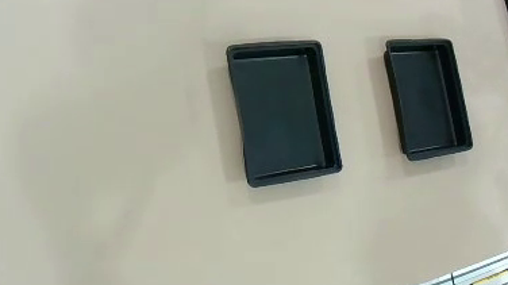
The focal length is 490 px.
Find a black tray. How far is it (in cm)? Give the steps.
Position in the image: (420, 66)
Endpoints: (417, 41), (438, 154)
Apparent size = sqrt((438 - 417)^2 + (154 - 41)^2) = 115 px
Actual size ≈ 18.7 cm
Depth = focal length * actual size / apparent size = 490 * 18.7 / 115 = 79.7 cm
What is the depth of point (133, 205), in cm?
59.0
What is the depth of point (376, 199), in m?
0.726
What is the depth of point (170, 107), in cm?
61.3
